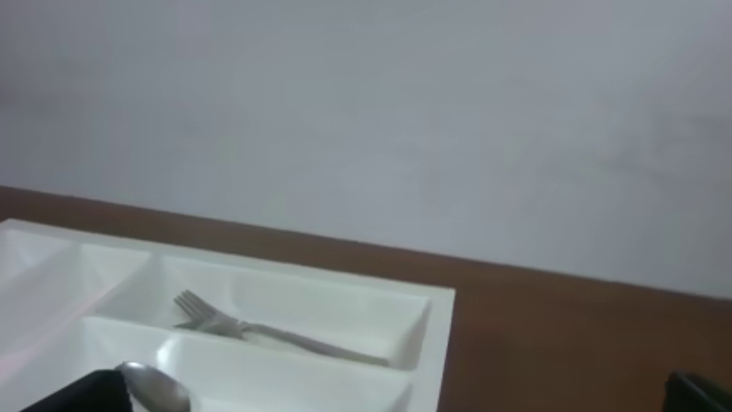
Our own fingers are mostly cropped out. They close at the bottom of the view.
How far in front of the tool tip does the utensil @ [159, 392] sit along the gripper's pointing direction, ignoring sideways offset, in m? Digits only. Answer: 0.211
Check whether the utensil @ [159, 392] lies right of the TCP. Reply YES or NO. Answer: NO
